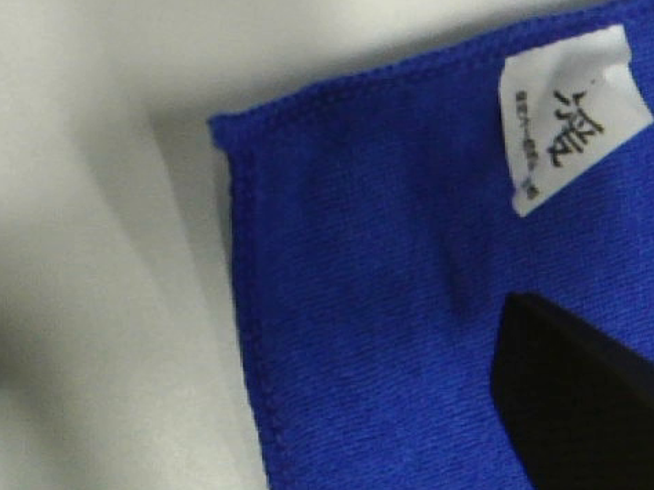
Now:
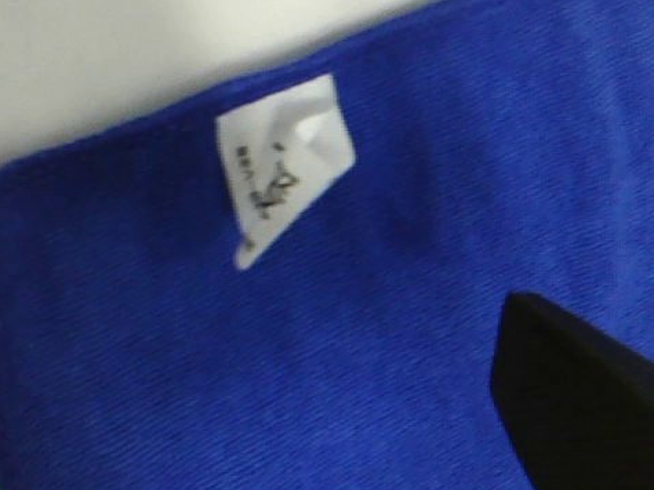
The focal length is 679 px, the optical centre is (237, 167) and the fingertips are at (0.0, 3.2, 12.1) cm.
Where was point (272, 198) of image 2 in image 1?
[567, 145]
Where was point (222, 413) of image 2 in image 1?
[461, 357]
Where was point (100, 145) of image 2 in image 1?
[392, 77]
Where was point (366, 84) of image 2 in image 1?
out of view
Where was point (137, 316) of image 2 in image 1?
[391, 249]
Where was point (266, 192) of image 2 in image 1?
[557, 139]
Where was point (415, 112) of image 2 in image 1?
out of view
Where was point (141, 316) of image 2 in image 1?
[395, 250]
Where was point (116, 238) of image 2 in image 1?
[387, 169]
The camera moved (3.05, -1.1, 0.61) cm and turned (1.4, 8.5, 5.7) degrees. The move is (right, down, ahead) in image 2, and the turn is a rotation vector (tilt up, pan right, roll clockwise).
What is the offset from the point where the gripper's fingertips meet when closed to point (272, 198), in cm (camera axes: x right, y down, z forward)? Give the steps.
In image 1: (567, 145)
Lens distortion: small
Without the rotation = (567, 145) rotated by (-1.4, -8.5, -5.7) degrees = (447, 136)
Disparity in x = 447 - 272 = 175 px
Pixels from centre = 447 - 237 = 210 px
Depth = (focal length · move right - pixels from centre · move ahead) / disparity = (679 · 3.05 - 210 · 0.61) / 175 = (2070.95 - 128.1) / 175 = 1942.85 / 175 = 11.1 cm
Right of the camera = (x - centre x) · depth / focal length = (272 - 237) · 11.1 / 679 = 0.6 cm
Down from the camera = (y - centre y) · depth / focal length = (198 - 167) · 11.1 / 679 = 0.5 cm
From the fingertips = (right, down, depth) - fingertips = (0.6, 0.5, 11.1) - (0.0, 3.2, 12.1) = (0.6, -2.7, -1.0) cm
Between the fingers? no
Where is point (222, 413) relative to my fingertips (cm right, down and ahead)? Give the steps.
In image 1: (461, 357)
Lens distortion: small
Without the rotation = (461, 357) rotated by (-1.4, -8.5, -5.7) degrees = (373, 350)
Disparity in x = 373 - 222 = 151 px
Pixels from centre = 373 - 237 = 136 px
Depth = (focal length · move right - pixels from centre · move ahead) / disparity = (679 · 3.05 - 136 · 0.61) / 151 = (2070.95 - 82.96) / 151 = 1987.99 / 151 = 13.2 cm
Right of the camera = (x - centre x) · depth / focal length = (222 - 237) · 13.2 / 679 = -0.3 cm
Down from the camera = (y - centre y) · depth / focal length = (413 - 167) · 13.2 / 679 = 4.8 cm
From the fingertips = (right, down, depth) - fingertips = (-0.3, 4.8, 13.2) - (0.0, 3.2, 12.1) = (-0.3, 1.6, 1.1) cm
Between the fingers? no
